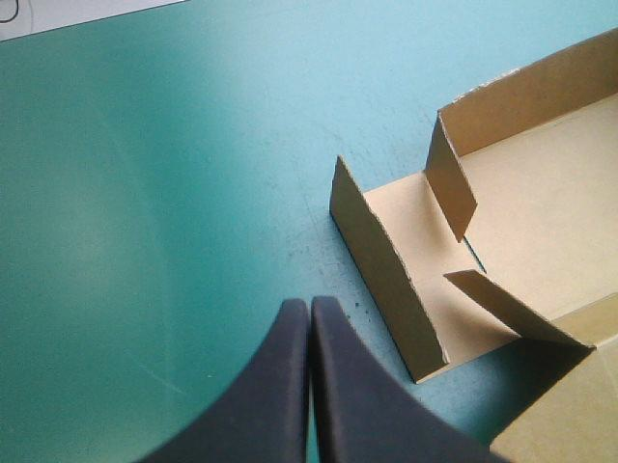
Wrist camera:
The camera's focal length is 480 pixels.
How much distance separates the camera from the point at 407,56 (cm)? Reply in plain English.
The range from the camera to the point at 407,56 is 56.7 cm.
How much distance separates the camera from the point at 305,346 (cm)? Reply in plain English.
The range from the camera to the point at 305,346 is 9.3 cm.
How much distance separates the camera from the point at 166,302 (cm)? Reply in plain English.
The range from the camera to the point at 166,302 is 44.8 cm.
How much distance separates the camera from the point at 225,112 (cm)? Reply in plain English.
The range from the camera to the point at 225,112 is 54.1 cm.
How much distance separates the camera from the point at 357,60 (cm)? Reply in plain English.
The range from the camera to the point at 357,60 is 56.8 cm.
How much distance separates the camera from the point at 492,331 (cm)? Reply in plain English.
The range from the camera to the point at 492,331 is 42.2 cm.
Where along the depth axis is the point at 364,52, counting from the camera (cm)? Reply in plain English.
Measured from the camera, the point at 364,52 is 57.2 cm away.
